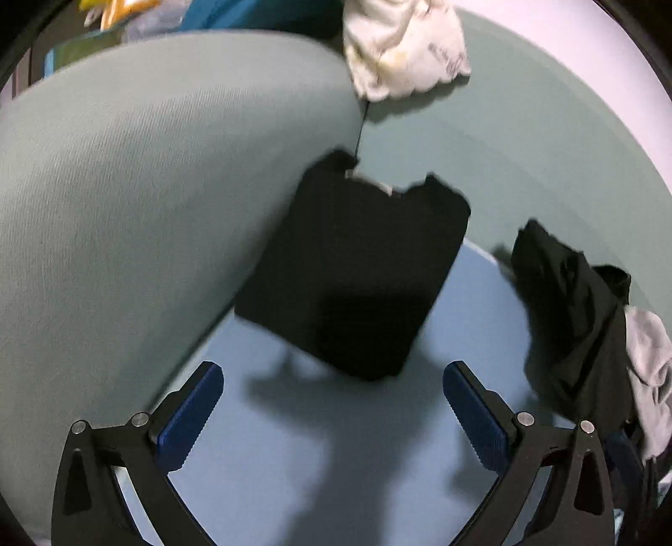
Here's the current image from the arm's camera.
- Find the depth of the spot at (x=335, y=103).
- Somewhere near 268 mm.
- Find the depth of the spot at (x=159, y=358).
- Somewhere near 187 mm.
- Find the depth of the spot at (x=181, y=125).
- Somewhere near 125 mm.
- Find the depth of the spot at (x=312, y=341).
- Somewhere near 235 mm.
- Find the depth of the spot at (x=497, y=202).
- Somewhere near 323 mm.
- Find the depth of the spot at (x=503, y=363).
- Somewhere near 268 mm.
